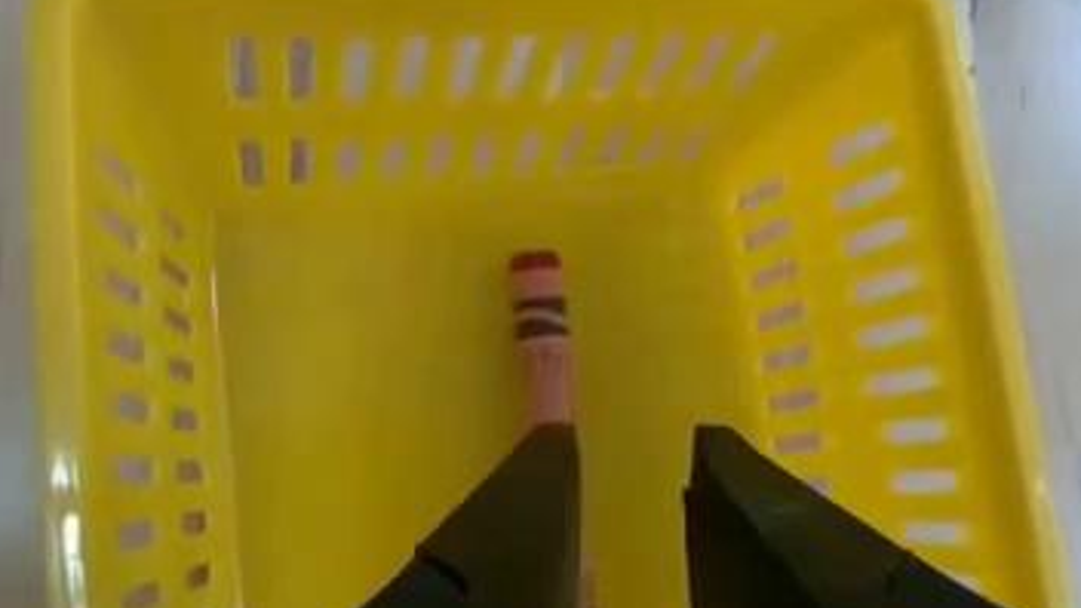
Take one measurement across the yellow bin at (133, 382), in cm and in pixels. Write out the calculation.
Physical span ~ 11.5 cm
Edge pixels: (38, 406), (1033, 406)
Span in pixels = 1033 - 38 = 995 px
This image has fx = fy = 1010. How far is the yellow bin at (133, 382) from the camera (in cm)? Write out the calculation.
Depth = focal length * physical span / span in pixels = 1010 * 11.5 / 995 = 11.7 cm
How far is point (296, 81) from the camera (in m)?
0.13
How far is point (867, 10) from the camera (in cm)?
13.4
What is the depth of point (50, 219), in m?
0.10
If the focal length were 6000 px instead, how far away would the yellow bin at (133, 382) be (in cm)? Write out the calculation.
Depth = focal length * physical span / span in pixels = 6000 * 11.5 / 995 = 69.3 cm
